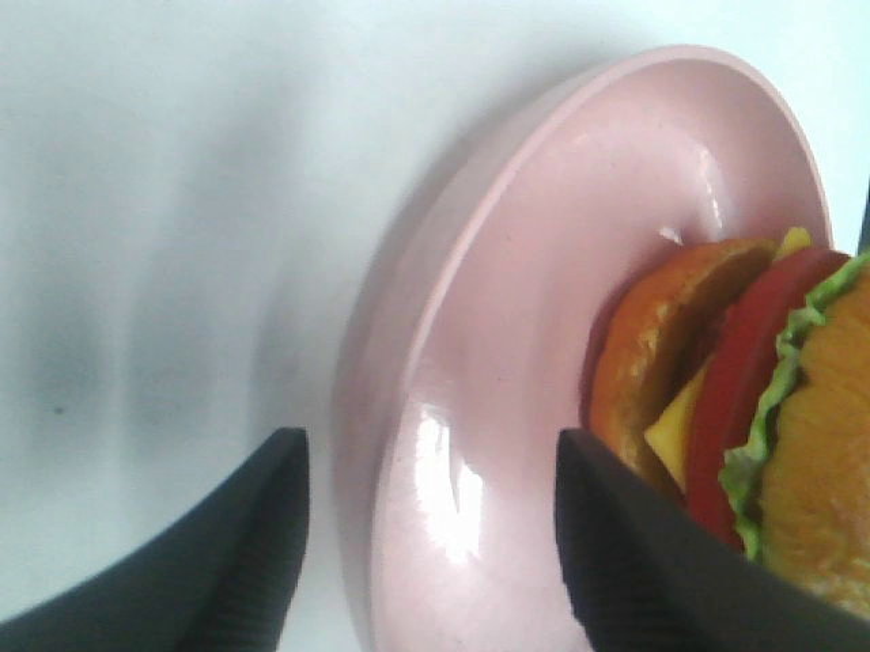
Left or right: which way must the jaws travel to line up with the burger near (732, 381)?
right
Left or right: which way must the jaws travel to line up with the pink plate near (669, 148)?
right
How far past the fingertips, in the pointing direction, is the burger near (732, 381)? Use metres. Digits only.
0.046
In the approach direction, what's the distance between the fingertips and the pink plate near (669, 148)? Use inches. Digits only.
4.1
